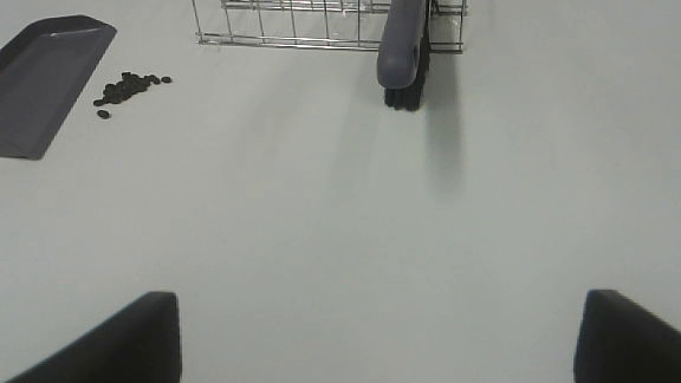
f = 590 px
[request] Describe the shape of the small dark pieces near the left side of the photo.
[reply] They are small, rounded, bean-like pieces.
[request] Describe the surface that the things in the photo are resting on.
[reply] A smooth, plain white tabletop
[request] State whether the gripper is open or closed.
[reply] Wide open
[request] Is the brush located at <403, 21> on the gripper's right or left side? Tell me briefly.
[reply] Horizontally, the brush located at <403, 21> is offset from the gripper to the right.
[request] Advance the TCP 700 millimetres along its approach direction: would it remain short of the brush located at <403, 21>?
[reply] no
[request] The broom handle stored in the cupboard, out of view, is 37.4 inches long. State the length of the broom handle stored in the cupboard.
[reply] The broom handle is 37.4 inches long.
